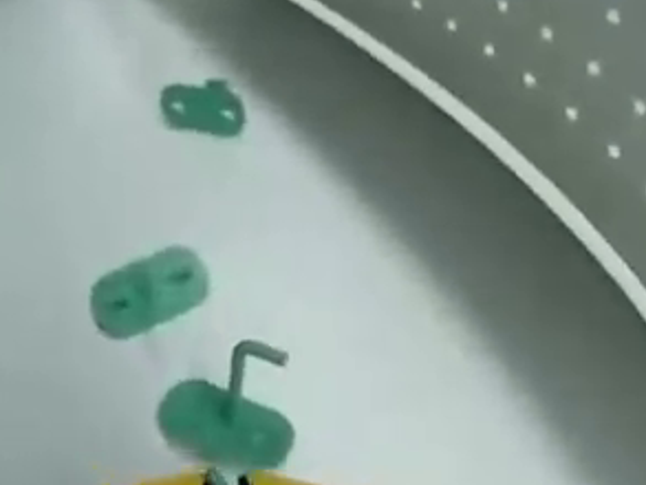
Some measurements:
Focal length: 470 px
Camera-to-spot at pixel (x=393, y=177) range?
Approx. 22.0 cm.
The spot at pixel (x=351, y=20) vs the spot at pixel (x=340, y=384): is the first one farther from the camera? (Y/N)
Y.
I'm trying to figure out how much farther back the spot at pixel (x=87, y=199) is than the spot at pixel (x=569, y=459). Any idea?
Approx. 4.6 cm.
